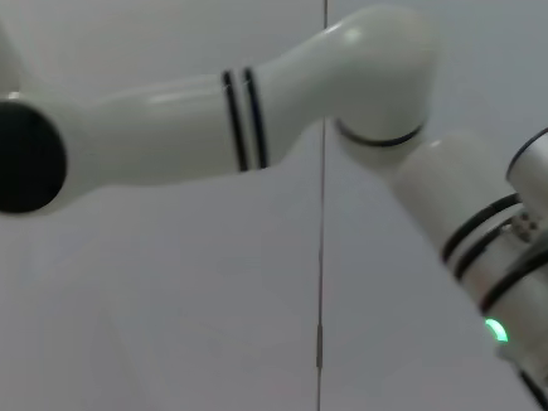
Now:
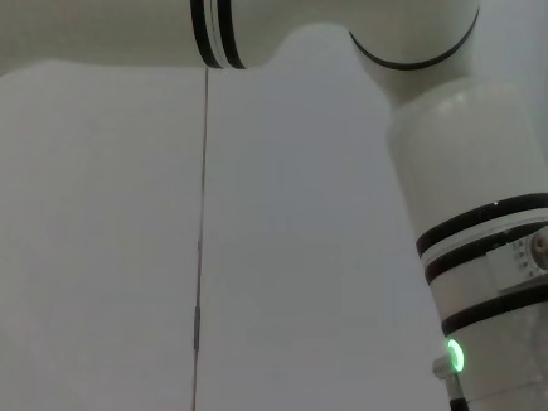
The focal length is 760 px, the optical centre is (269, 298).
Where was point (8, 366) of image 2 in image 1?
[142, 385]
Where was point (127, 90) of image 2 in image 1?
hidden
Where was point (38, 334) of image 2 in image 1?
[168, 354]
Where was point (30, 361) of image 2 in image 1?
[162, 380]
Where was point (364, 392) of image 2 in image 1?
out of view
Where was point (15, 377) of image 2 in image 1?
[149, 395]
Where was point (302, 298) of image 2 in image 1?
[425, 315]
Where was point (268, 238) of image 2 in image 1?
[389, 256]
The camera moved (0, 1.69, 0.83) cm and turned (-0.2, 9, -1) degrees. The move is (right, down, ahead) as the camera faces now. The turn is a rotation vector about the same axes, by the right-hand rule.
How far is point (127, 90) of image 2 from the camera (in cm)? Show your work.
Same point in image 1: hidden, so can't triangulate
Depth by eye ≈ 73.9 cm
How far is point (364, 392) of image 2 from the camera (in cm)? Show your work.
Same point in image 1: out of view, so can't triangulate
Depth by eye ≈ 80.2 cm
